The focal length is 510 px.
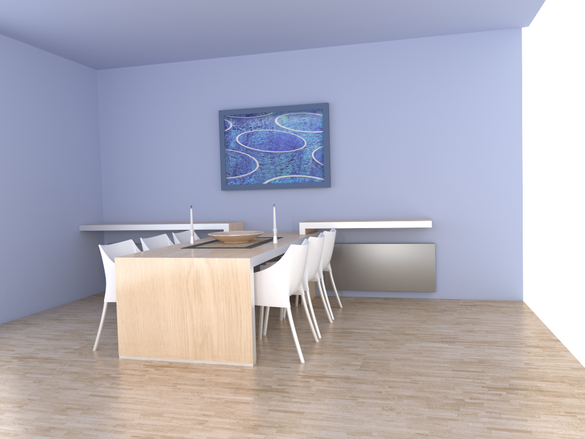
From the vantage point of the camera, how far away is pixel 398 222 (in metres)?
4.90

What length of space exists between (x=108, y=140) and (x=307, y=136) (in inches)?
98.1

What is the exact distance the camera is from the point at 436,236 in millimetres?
5265

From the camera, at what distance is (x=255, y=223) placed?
226 inches

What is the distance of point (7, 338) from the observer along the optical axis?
4.19 m

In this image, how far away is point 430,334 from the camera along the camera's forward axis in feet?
13.0

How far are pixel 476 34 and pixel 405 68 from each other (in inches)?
29.5

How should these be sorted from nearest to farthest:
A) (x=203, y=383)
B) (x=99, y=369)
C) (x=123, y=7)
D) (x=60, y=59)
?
1. (x=203, y=383)
2. (x=99, y=369)
3. (x=123, y=7)
4. (x=60, y=59)

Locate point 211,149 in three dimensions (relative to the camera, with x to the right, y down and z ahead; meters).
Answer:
(-0.93, -0.81, 5.83)

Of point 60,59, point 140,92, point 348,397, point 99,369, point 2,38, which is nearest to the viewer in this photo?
point 348,397

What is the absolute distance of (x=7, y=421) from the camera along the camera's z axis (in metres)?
2.60

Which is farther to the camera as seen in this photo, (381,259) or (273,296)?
(381,259)

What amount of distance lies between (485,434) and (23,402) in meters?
2.46

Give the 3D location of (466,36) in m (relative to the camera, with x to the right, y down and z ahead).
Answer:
(1.75, -1.83, 5.09)

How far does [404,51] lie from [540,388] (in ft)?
11.9

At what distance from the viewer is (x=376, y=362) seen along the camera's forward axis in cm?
335

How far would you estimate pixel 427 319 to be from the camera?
445 centimetres

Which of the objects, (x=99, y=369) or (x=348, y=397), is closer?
(x=348, y=397)

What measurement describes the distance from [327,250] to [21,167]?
3100 mm

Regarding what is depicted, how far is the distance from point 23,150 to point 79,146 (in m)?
0.86

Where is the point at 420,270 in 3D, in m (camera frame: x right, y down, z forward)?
(1.33, 0.53, 5.24)

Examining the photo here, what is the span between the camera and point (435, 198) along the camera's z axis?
5.25 metres

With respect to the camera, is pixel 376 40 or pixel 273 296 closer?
pixel 273 296
